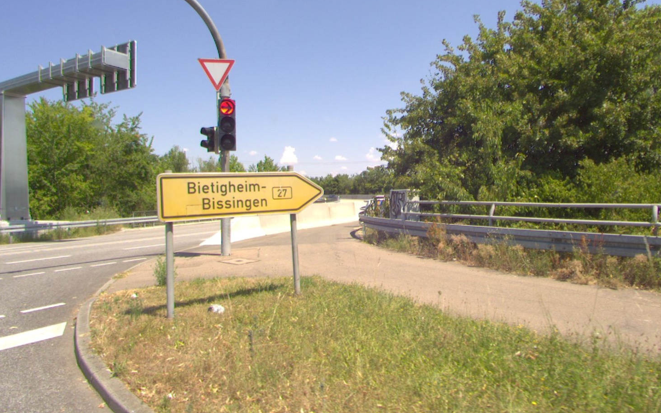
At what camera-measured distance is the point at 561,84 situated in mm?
9774

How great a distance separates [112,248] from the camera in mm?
14470

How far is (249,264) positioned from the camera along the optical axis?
8.97 metres

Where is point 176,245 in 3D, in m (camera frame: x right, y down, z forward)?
(-4.71, 1.14, 14.36)

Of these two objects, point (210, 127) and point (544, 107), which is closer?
point (544, 107)

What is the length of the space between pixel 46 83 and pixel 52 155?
9.46 meters

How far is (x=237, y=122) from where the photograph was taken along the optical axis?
10288mm

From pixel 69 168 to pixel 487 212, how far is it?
116 ft

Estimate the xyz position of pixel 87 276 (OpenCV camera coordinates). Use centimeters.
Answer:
(-448, 123, 878)

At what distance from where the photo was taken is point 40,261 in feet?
37.6

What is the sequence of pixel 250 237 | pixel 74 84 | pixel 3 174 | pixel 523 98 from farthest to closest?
pixel 3 174 > pixel 74 84 > pixel 250 237 > pixel 523 98

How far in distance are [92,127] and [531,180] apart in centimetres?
3183

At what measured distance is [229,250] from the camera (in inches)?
420

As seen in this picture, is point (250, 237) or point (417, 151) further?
point (250, 237)

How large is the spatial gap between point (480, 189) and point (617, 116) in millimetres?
3067

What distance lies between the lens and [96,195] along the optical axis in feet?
113

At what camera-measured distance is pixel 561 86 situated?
9967 mm

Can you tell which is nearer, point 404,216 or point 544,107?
point 544,107

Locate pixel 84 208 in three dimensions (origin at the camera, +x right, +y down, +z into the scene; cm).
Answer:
(-1743, 13, 3371)

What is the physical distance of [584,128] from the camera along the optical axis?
9664 millimetres

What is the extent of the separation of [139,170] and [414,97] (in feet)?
97.1

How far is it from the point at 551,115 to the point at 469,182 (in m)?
2.51

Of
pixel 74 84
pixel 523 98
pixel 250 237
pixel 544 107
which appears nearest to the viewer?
pixel 544 107
